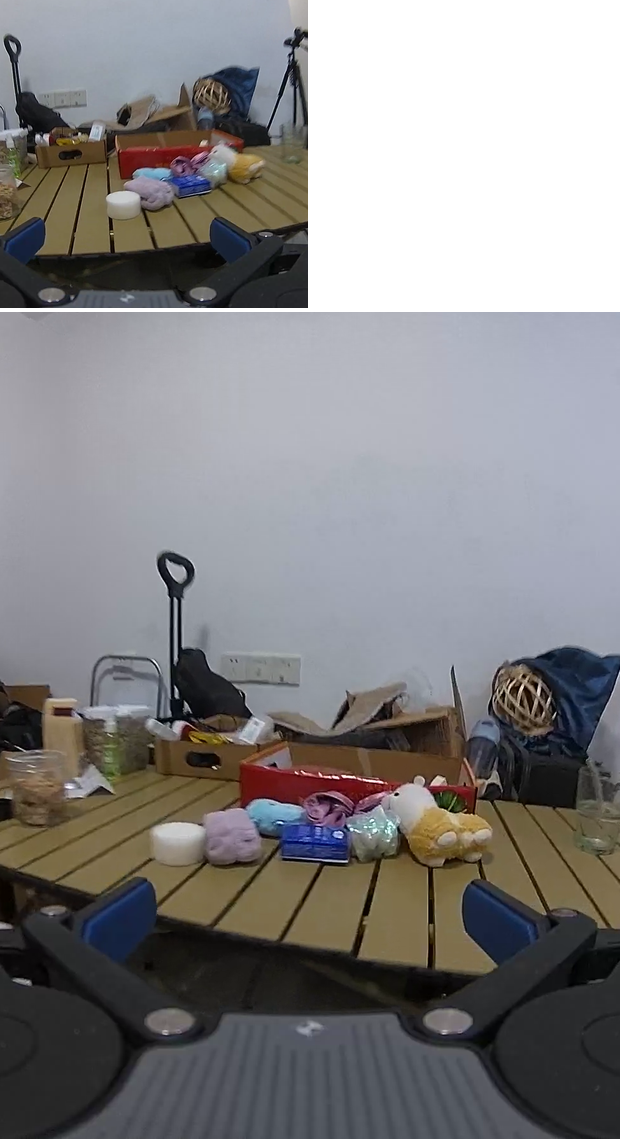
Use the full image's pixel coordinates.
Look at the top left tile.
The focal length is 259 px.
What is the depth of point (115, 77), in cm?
132.1
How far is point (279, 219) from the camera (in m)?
0.363
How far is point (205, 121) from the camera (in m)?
1.011
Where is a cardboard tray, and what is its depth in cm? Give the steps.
Position in the image: (70, 153)
Opposite edges: (36, 157), (106, 151)
Size in the image = √((106 − 36)² + (157 − 151)²) = 70 px
Real size ≈ 21.5 cm
Depth = focal length × real size ÷ size in the image = 259 × 21.5 ÷ 70 = 79.5 cm
